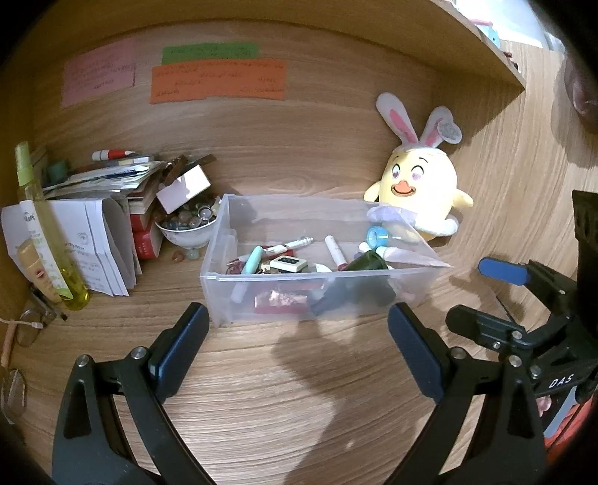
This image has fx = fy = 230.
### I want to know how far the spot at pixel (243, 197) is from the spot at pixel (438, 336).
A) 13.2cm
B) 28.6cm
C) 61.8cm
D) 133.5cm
B) 28.6cm

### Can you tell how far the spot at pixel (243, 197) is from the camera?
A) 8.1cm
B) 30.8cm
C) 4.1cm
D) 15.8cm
B) 30.8cm

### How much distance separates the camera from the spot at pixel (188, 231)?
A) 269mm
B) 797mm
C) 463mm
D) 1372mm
A) 269mm

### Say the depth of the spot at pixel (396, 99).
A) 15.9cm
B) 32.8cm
B) 32.8cm

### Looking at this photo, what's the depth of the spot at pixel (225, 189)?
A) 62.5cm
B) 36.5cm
B) 36.5cm

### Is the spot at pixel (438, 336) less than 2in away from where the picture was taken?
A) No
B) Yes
A) No

